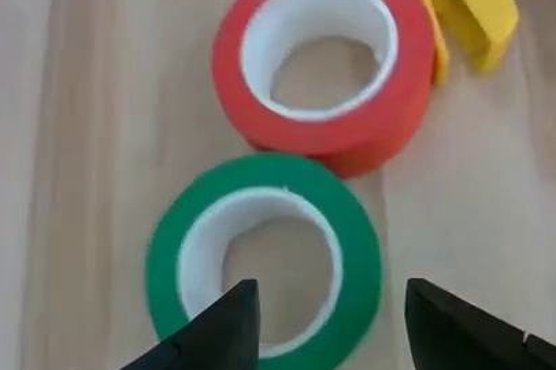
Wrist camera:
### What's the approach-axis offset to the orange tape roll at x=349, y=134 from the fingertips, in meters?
0.021 metres

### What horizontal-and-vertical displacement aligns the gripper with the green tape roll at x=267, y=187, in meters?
0.019 metres to the left, then 0.026 metres up

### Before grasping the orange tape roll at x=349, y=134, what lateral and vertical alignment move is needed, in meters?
0.002 metres to the right, then 0.038 metres up

